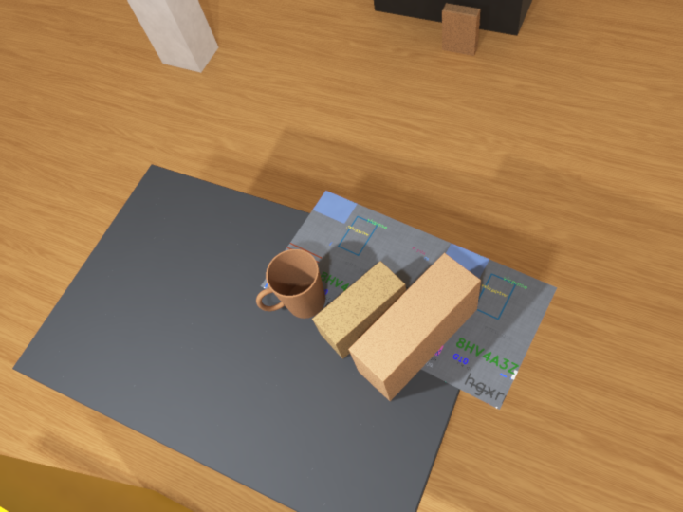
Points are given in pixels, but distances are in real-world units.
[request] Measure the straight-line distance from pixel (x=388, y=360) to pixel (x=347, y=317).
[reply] 127 mm
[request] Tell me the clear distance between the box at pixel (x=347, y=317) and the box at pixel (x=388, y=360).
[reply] 26 mm
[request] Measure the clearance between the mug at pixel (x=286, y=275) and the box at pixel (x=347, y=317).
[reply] 31 mm
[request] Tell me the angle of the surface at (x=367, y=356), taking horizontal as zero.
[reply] 0°
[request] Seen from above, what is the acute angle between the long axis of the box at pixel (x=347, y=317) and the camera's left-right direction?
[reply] 40°
